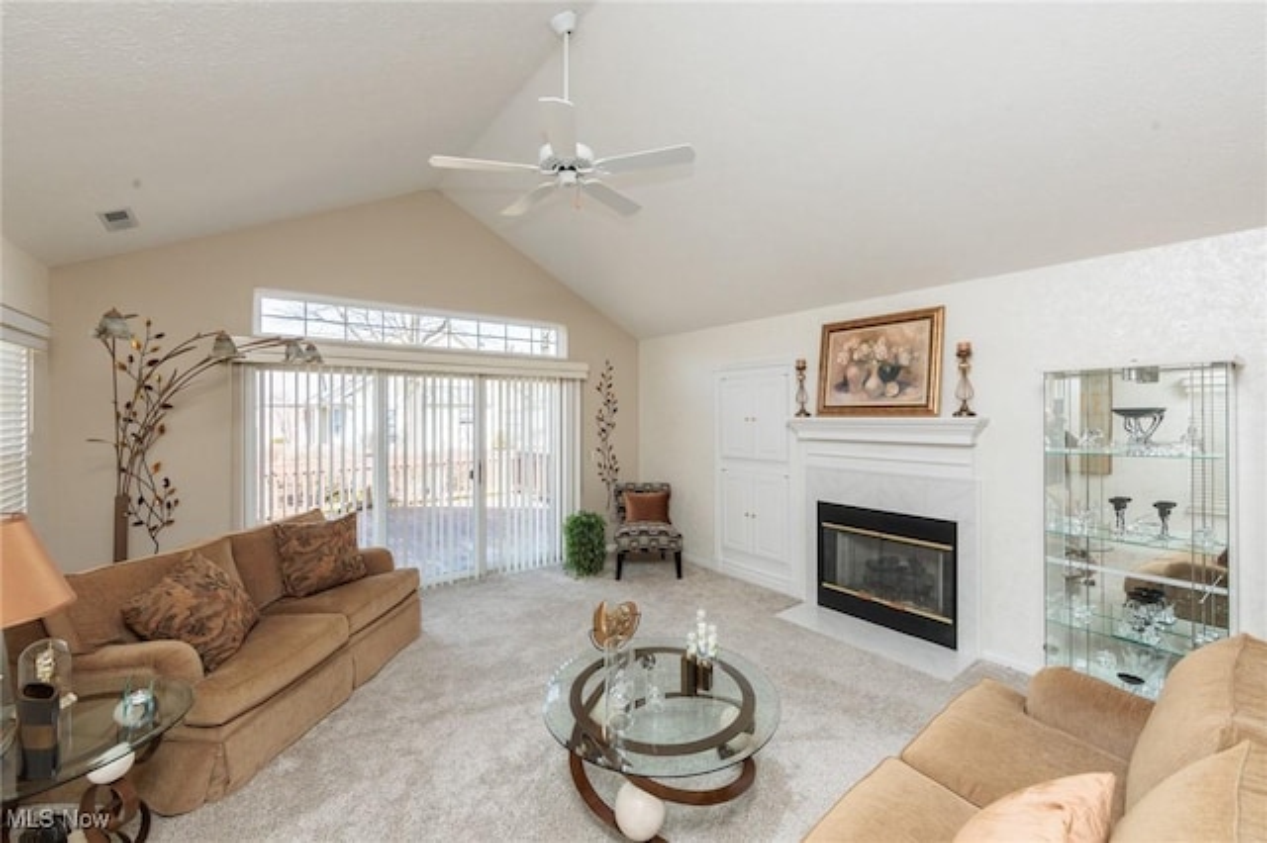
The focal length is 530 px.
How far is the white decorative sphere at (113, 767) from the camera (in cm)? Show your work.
Endpoints: (128, 745), (91, 784)
True size ~ 17.5 cm
Size in pixels = sqrt((128 - 91)**2 + (784 - 745)**2) = 54 px
Depth = focal length * true size / size in pixels = 530 * 17.5 / 54 = 171.8 cm
